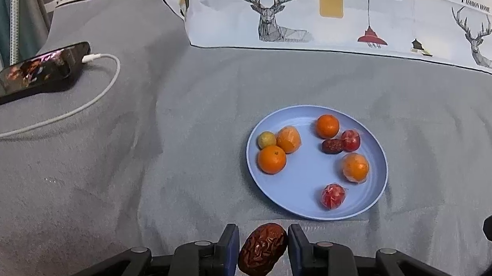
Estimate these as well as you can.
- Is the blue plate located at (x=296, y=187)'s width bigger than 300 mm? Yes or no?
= no
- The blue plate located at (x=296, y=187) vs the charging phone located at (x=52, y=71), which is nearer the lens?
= charging phone
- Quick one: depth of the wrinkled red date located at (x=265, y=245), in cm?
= 13.1
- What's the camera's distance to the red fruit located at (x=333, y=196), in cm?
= 35.2
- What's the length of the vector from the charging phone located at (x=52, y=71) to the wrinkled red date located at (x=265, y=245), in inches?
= 11.8
